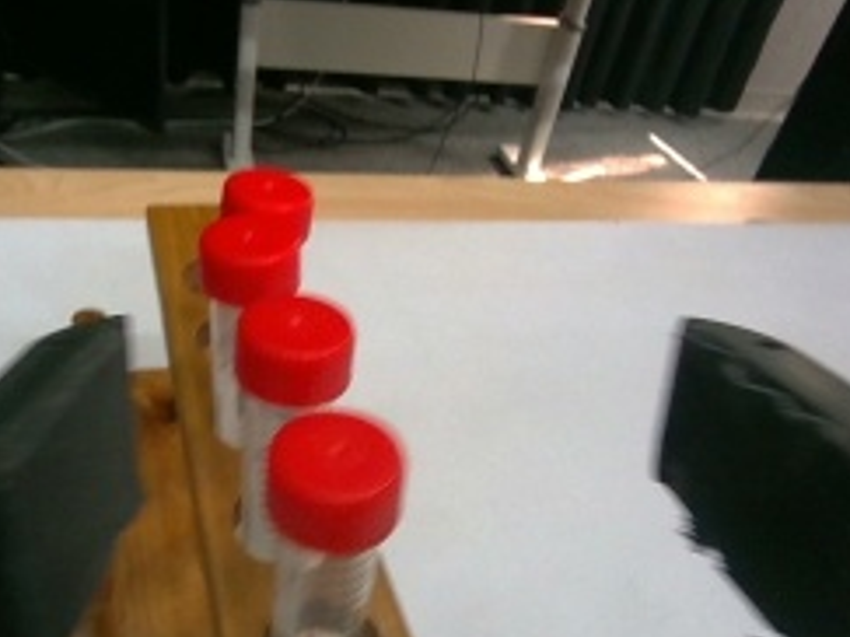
What's the red cap at (337, 467)'s width, in metres? Answer in JSON.
Answer:
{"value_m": 0.019}
Camera distance of the red cap at (337, 467), in metres? Answer in JSON.
Answer:
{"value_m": 0.110}
